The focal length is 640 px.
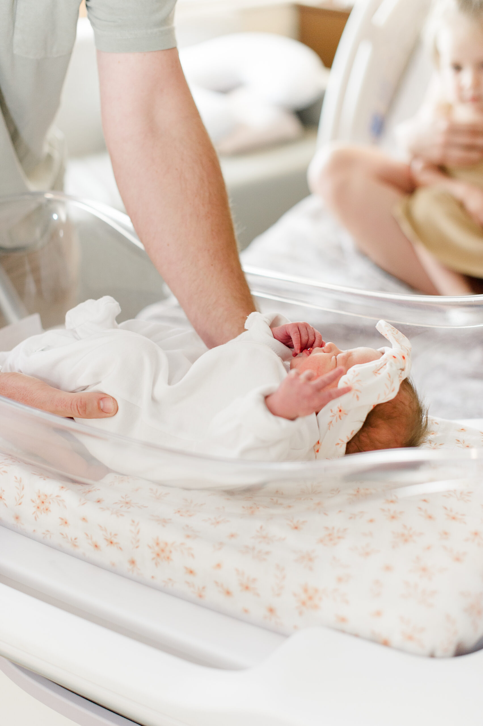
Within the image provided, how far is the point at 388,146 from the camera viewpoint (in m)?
2.04

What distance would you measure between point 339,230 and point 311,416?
4.11ft

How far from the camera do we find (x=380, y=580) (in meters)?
0.48

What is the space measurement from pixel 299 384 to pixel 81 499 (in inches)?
8.9

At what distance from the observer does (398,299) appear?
2.85ft

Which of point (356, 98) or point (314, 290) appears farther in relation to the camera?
point (356, 98)

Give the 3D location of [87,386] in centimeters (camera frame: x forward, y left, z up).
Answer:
(63, 15, -2)

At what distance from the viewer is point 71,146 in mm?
2256

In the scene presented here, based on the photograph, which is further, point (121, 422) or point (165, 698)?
point (121, 422)

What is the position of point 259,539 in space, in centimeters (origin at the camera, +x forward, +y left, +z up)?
(53, -2, -15)

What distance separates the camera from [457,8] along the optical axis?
1.61 metres

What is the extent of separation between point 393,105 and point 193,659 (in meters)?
1.94

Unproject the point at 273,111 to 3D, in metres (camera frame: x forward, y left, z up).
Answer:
(2.45, -0.12, 0.97)

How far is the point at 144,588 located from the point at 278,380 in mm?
216

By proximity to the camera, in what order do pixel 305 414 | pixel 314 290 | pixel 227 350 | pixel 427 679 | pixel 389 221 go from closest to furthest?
pixel 427 679, pixel 305 414, pixel 227 350, pixel 314 290, pixel 389 221

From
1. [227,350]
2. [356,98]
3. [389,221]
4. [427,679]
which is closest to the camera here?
[427,679]

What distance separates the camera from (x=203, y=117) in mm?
2227

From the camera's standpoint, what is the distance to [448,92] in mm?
1676

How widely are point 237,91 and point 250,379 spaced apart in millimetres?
2211

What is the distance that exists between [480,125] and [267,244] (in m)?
0.61

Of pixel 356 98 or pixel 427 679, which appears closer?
pixel 427 679

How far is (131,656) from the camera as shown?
47 cm

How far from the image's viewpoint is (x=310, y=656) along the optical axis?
0.45m
